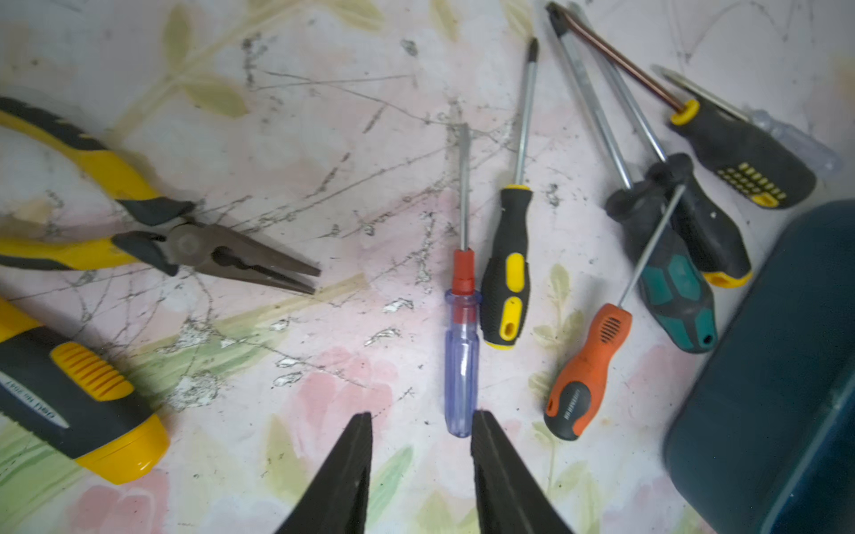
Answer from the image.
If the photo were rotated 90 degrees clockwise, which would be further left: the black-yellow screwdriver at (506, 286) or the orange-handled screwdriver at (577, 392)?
the orange-handled screwdriver
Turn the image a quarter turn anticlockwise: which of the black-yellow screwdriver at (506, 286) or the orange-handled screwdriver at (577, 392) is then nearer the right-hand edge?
the orange-handled screwdriver
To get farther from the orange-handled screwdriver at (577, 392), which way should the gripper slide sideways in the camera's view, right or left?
left
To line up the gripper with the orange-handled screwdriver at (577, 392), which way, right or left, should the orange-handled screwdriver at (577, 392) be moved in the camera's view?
left
